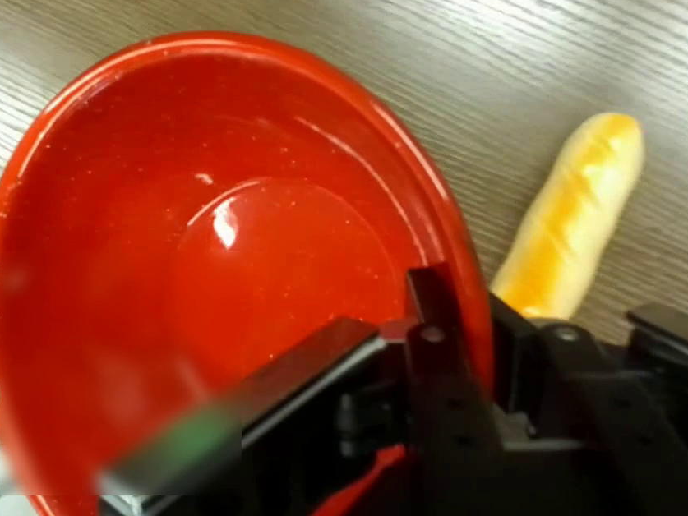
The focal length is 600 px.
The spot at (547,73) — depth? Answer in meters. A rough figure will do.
Depth: 0.27 meters.
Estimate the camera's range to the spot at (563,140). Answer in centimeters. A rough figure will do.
It's 27 centimeters away.
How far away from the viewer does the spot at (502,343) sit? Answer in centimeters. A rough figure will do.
13 centimeters from the camera.
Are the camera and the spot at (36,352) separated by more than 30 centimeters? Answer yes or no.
no
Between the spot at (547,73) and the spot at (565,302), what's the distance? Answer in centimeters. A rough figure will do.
They're about 10 centimeters apart.
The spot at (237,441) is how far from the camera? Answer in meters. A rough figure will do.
About 0.09 meters from the camera.
